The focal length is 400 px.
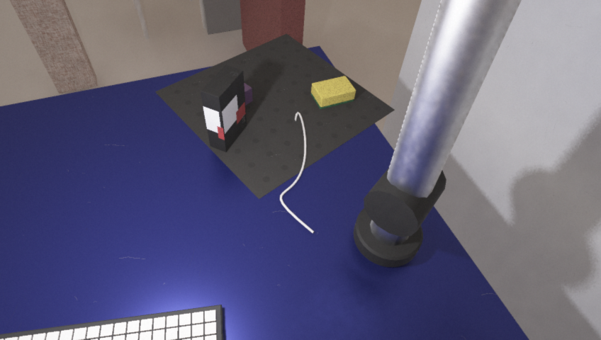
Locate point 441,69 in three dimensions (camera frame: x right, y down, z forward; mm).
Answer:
(149, -107, 427)

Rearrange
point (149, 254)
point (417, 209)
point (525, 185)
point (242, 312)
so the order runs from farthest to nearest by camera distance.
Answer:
point (525, 185), point (149, 254), point (242, 312), point (417, 209)

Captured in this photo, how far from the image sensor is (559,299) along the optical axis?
97.1 centimetres

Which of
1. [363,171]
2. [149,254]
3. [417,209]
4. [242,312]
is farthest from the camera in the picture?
[363,171]

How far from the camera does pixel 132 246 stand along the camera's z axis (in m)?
0.71

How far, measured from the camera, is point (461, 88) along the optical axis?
0.43 meters

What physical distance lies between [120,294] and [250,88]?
50.8 centimetres

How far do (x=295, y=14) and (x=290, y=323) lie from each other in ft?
4.88

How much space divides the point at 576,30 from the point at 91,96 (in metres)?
1.03

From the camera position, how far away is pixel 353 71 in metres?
2.50

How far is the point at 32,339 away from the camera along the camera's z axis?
1.941 ft

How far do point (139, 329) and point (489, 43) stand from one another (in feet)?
1.97

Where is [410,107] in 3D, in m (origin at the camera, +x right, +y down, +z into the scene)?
(0.136, -0.078, 0.498)

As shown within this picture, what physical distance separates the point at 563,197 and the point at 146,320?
87.4 centimetres

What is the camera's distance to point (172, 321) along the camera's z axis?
61.6 centimetres

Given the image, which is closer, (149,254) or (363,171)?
(149,254)

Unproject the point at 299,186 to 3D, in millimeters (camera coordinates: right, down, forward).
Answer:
(-2, 34, 812)

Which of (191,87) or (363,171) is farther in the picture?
(191,87)

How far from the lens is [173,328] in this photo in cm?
61.0

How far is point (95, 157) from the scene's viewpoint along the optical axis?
2.723 ft

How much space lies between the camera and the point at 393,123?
1475mm

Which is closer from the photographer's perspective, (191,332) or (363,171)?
(191,332)

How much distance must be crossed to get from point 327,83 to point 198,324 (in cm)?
60.5
